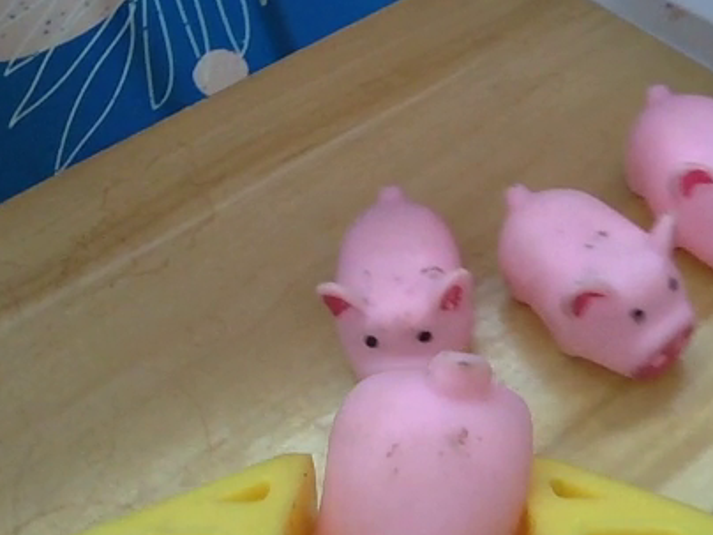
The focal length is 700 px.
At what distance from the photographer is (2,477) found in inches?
6.80

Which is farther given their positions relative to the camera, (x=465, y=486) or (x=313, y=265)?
(x=313, y=265)

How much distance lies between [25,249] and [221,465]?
0.341 feet

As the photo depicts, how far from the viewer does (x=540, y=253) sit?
148 millimetres

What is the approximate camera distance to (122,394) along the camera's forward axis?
0.589 feet

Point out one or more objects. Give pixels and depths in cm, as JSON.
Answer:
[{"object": "pink pig", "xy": [417, 489], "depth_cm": 7.3}]

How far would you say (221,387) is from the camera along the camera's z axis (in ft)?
0.572

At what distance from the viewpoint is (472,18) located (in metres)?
0.243

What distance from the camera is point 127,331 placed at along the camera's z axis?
0.191m

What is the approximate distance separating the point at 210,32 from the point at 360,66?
22.8cm

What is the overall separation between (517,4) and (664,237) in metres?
0.135

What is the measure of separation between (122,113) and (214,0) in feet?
0.317

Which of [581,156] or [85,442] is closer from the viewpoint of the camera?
[85,442]

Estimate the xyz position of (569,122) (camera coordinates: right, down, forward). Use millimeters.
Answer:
(64, -43, 202)

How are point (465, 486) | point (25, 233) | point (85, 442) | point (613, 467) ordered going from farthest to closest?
point (25, 233)
point (85, 442)
point (613, 467)
point (465, 486)

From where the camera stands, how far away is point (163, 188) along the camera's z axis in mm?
223

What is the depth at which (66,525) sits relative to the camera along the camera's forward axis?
16.2 cm

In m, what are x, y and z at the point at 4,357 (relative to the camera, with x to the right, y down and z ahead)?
(-0.095, 0.024, 0.195)
